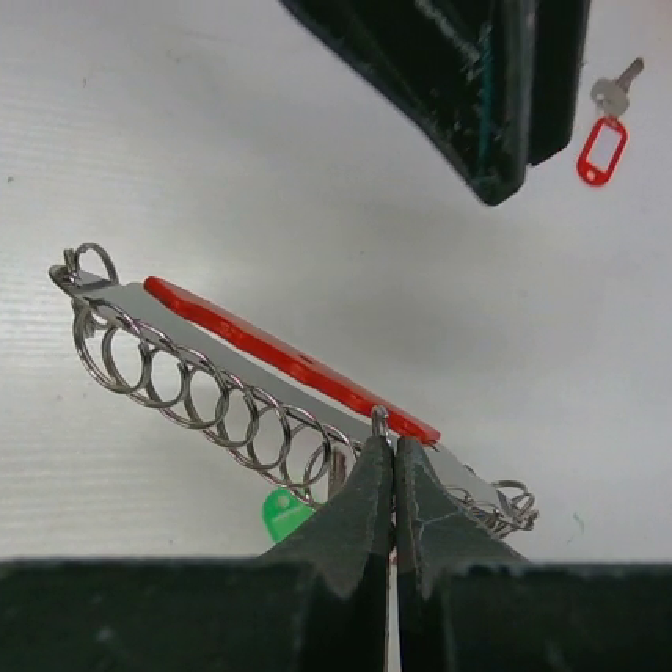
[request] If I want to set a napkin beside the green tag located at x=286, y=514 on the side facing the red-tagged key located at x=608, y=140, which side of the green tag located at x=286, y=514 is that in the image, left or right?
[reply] Right.
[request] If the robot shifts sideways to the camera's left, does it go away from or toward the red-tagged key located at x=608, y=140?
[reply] Away from.
